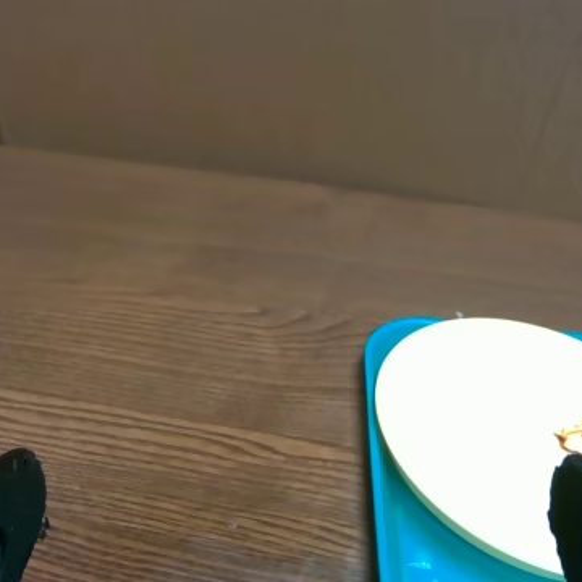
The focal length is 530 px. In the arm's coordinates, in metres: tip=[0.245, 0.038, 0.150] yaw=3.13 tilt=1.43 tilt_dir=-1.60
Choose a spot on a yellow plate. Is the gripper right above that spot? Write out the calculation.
Yellow plate: pixel (501, 395)
Spot straight below the gripper: below the image
Error right in the image ≈ 0.147 m
Error up in the image ≈ 0.183 m
Image right, in the arm's axes = (cos(yaw), sin(yaw)) = (cos(3.13), sin(3.13)) = (-1.000, 0.012)
Image up, in the arm's axes = (-sin(yaw), cos(yaw)) = (-0.012, -1.000)
Move = error right · image right + error up · image up = 0.147 · (-1.000, 0.012) + 0.183 · (-0.012, -1.000) = (-0.149, -0.181) m
New position = tip + move = (0.245, 0.038) + (-0.149, -0.181) = (0.096, -0.143) m
Length of the move = √((-0.149)² + (-0.181)²) = 0.234 m
Lined up (within 0.02 m)? 0.234 ≥ 0.02, so no
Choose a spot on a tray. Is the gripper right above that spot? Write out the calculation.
Tray: pixel (427, 555)
Spot straight below the gripper: below the image
Error right in the image ≈ 0.079 m
Error up in the image ≈ 0.078 m
Image right, in the arm's axes = (cos(yaw), sin(yaw)) = (cos(3.13), sin(3.13)) = (-1.000, 0.012)
Image up, in the arm's axes = (-sin(yaw), cos(yaw)) = (-0.012, -1.000)
Move = error right · image right + error up · image up = 0.079 · (-1.000, 0.012) + 0.078 · (-0.012, -1.000) = (-0.080, -0.077) m
New position = tip + move = (0.245, 0.038) + (-0.080, -0.077) = (0.165, -0.039) m
Length of the move = √((-0.080)² + (-0.077)²) = 0.111 m
Lined up (within 0.02 m)? 0.111 ≥ 0.02, so no
